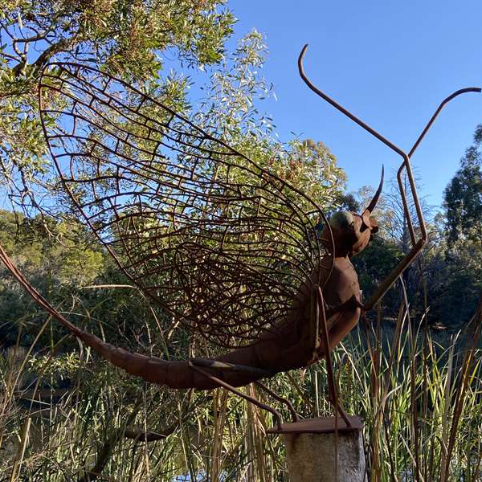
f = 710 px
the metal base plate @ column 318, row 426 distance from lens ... 6.8 feet
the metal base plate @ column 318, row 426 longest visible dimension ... 0.9 feet
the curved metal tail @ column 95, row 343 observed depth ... 7.2 feet
